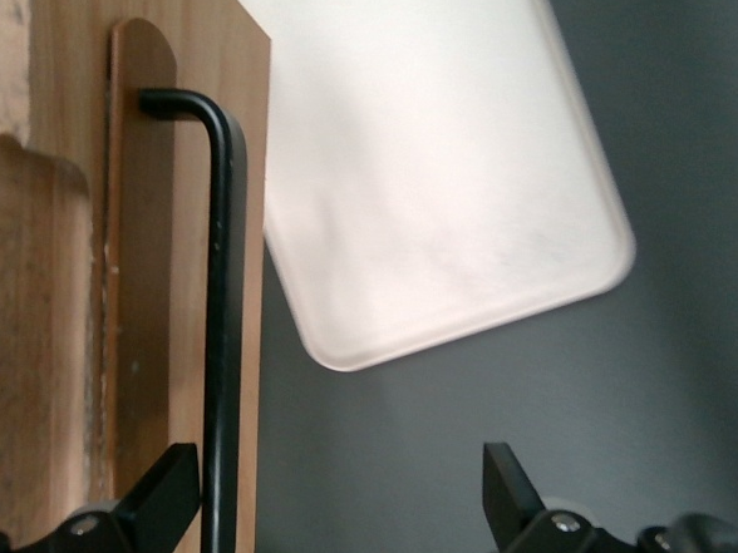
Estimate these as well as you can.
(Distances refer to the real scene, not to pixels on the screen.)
Q: What's the spatial distance between the point at <80, 68> and the point at <122, 166>? Reply in plain English.
A: The point at <122, 166> lies at a distance from the point at <80, 68> of about 27 mm.
Q: Which of the point at <142, 470> and the point at <80, 68> is at the front, depth-wise? Reply in plain English.
A: From the camera's viewpoint, the closer of the point at <142, 470> and the point at <80, 68> is the point at <80, 68>.
Q: Say whether the point at <466, 317> is located less than 970 mm from the camera that shot this. Return a boolean.
A: True
Q: I need to know: is the point at <411, 31> over 200 mm from the camera? Return a boolean.
A: True
Q: From this vantage point, how far off is the point at <122, 166>? Reply in plain English.
A: In this image, the depth of the point at <122, 166> is roughly 140 mm.
Q: What's the as-the-crow-flies distance from the point at <323, 312> to the point at <466, 317>? Reply in plain English.
A: The distance of the point at <323, 312> from the point at <466, 317> is about 122 mm.
Q: How far back from the lens is the point at <621, 502>? Reply in plain English.
A: Along the camera's viewing axis, the point at <621, 502> is 381 mm out.
Q: Depth reading at the point at <323, 312>? Reply in plain English.
A: From the lens, the point at <323, 312> is about 423 mm away.
